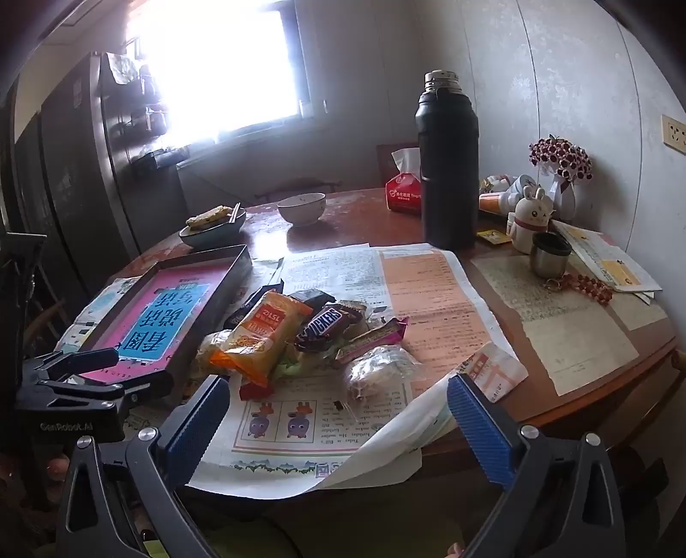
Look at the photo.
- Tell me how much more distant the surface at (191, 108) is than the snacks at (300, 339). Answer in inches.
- 34.6 in
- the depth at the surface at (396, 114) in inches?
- 46.5 in
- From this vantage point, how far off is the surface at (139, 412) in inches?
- 8.0 in
